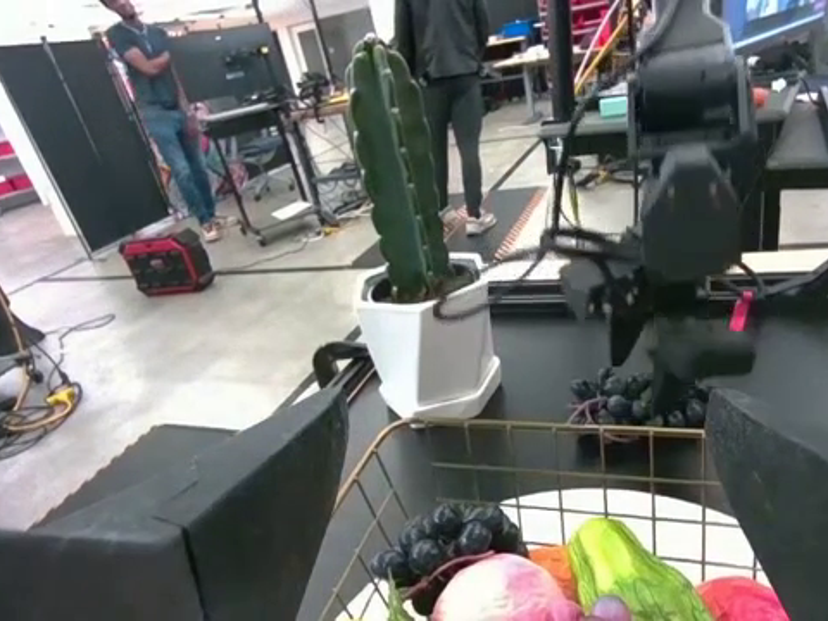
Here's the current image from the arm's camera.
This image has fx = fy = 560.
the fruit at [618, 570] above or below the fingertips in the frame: Below
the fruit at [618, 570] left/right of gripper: Right
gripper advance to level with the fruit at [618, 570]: 13 cm
